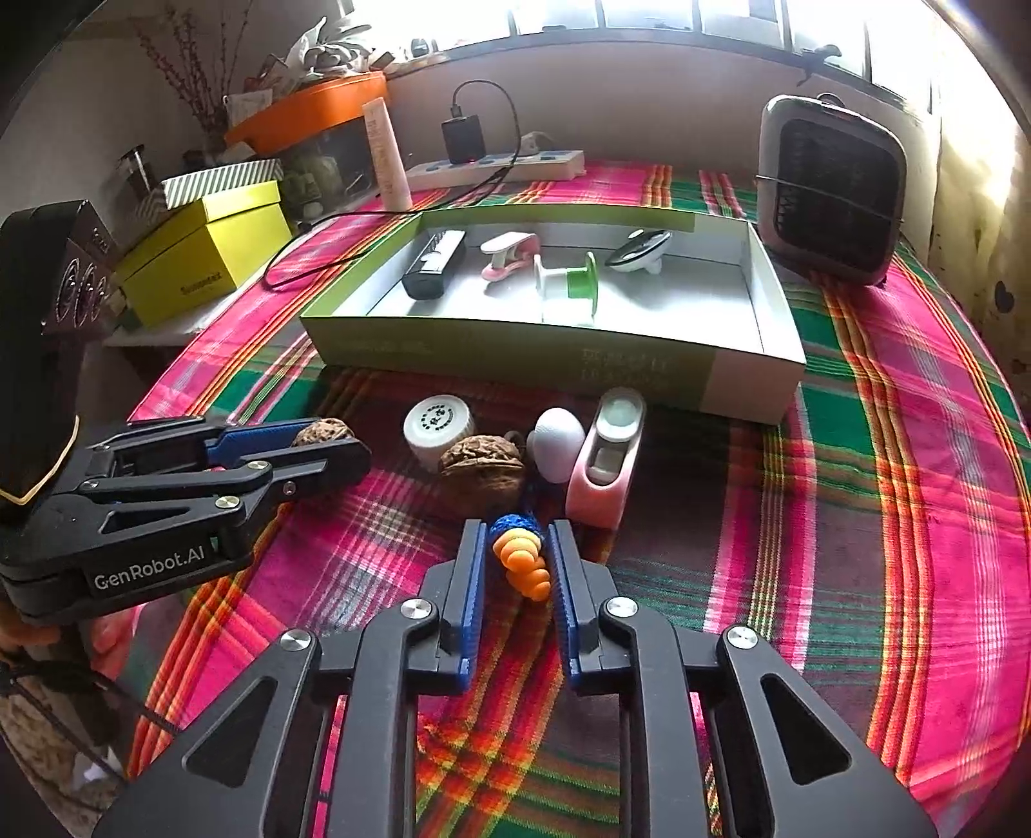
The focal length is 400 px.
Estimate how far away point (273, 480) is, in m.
0.109
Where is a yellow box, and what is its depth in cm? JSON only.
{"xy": [205, 251], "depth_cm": 32.3}
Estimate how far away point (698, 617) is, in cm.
10.3
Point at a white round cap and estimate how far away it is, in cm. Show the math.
Pixel: (438, 423)
Opposite edges: (413, 452), (463, 401)
Apparent size = sqrt((463 - 413)**2 + (452 - 401)**2) = 71 px
True size ~ 2.7 cm
Depth = focal length * true size / apparent size = 400 * 2.7 / 71 = 15.2 cm
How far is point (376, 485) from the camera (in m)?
0.155
